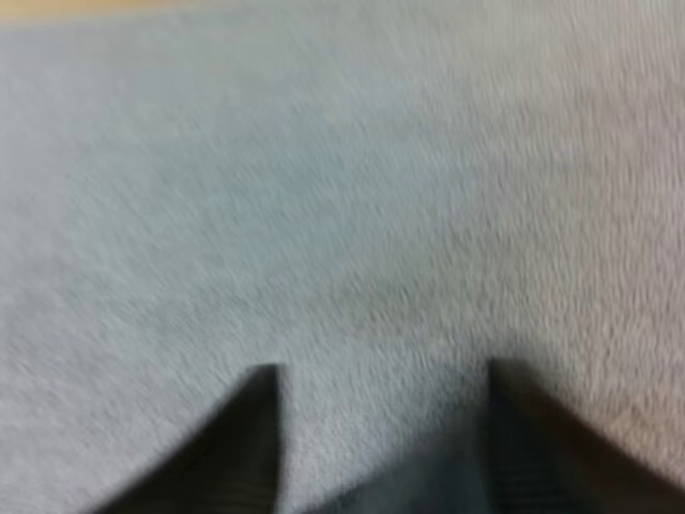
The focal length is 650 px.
How far back from the lens is the point at (184,208)? Report lengths in cm. Answer in JSON.
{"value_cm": 30.8}

How far back from the lens is the point at (290,326)? Report lengths in cm. Answer in JSON.
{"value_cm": 28.2}

How far back from the lens is the point at (219,315)? Report lengths in cm. Answer in JSON.
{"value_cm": 29.0}

How far back from the lens is the point at (320,183)? Report lengths in cm. Answer in JSON.
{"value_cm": 29.8}

How far back from the lens is the point at (154,106)? Report lengths in cm. Answer in JSON.
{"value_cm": 32.6}

How far back from the lens is the point at (513,280)? Report lengths in cm. Answer in JSON.
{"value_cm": 27.0}

Guess how far the point at (386,133) is from the lens. Report lengths in cm. Answer in JSON.
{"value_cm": 29.9}

